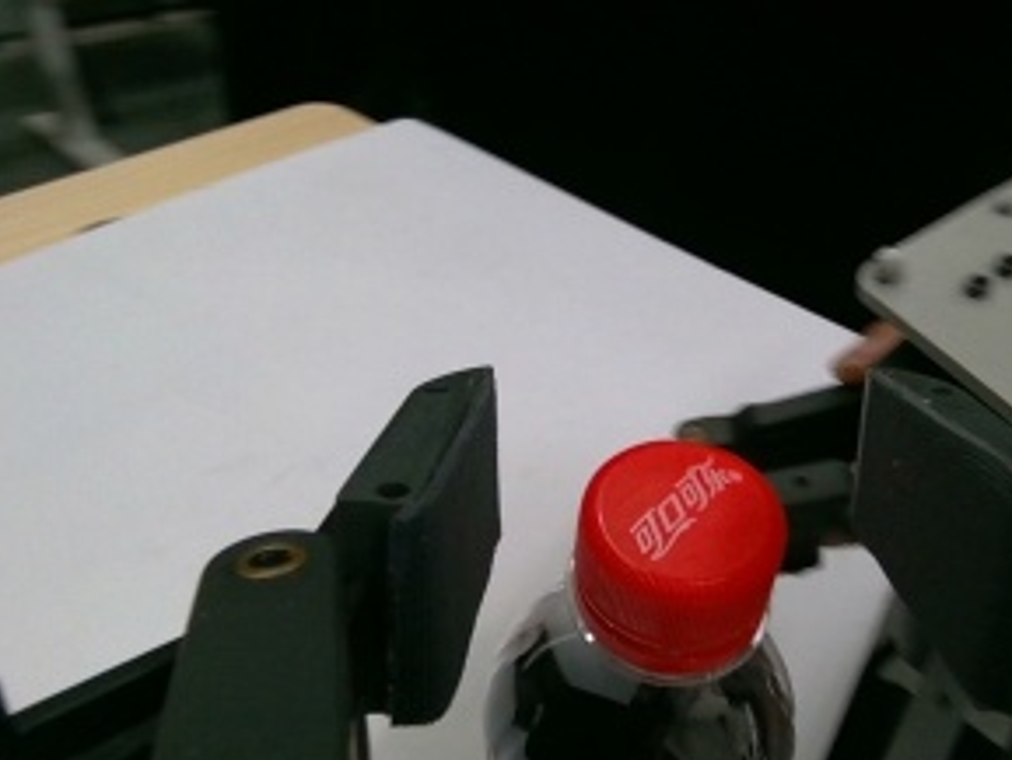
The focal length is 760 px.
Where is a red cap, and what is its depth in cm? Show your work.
Location: (681, 541)
Endpoints: (654, 672), (699, 445)
Apparent size = sqrt((699 - 654)^2 + (672 - 445)^2) = 231 px
True size: about 3.8 cm
Depth = focal length * true size / apparent size = 760 * 3.8 / 231 = 12.5 cm
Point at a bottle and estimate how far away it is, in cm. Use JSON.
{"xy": [639, 691], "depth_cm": 13.6}
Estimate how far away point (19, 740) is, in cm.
6.1
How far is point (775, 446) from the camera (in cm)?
19.6
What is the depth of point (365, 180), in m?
0.549
